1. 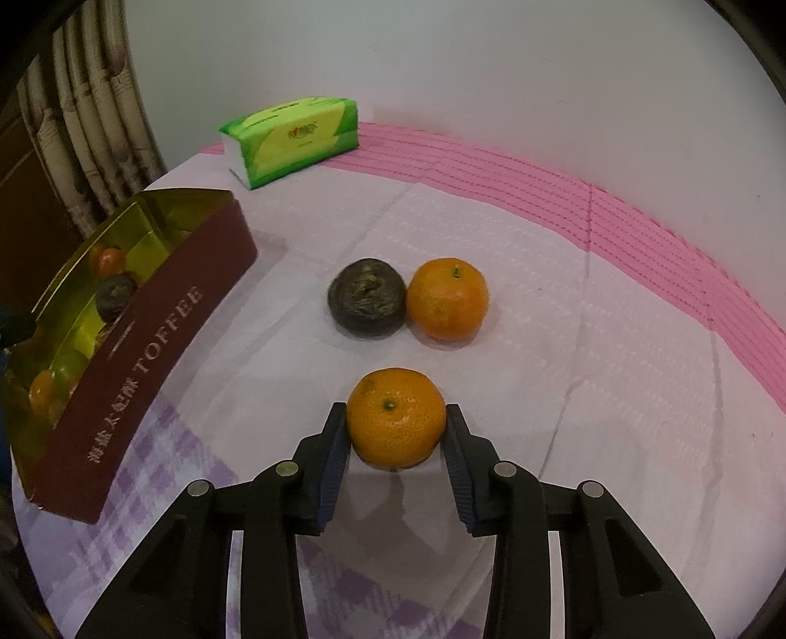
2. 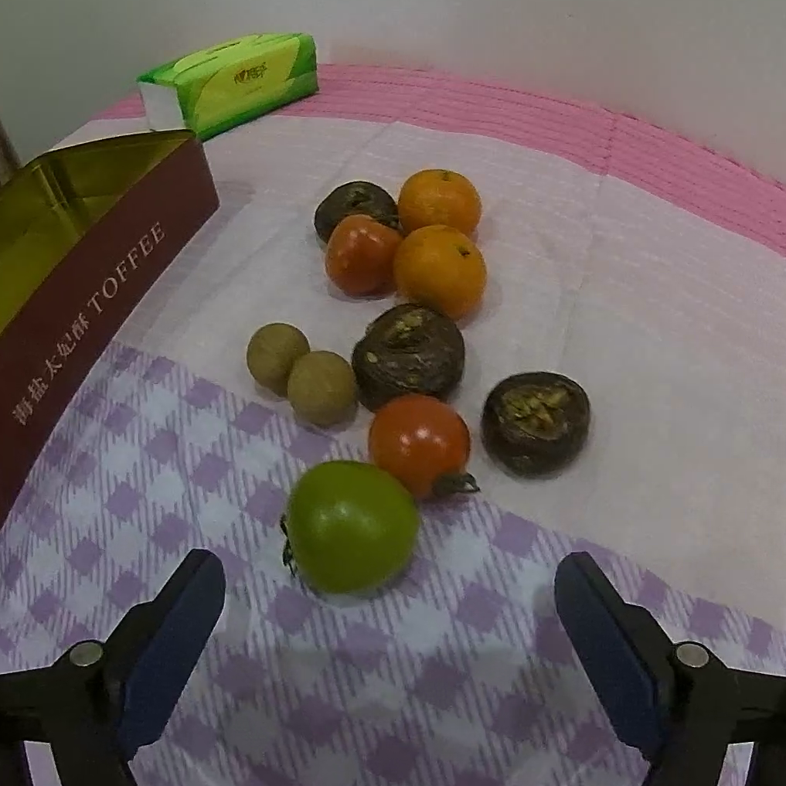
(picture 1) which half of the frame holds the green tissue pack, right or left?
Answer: Left.
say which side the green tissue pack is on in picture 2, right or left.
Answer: Left.
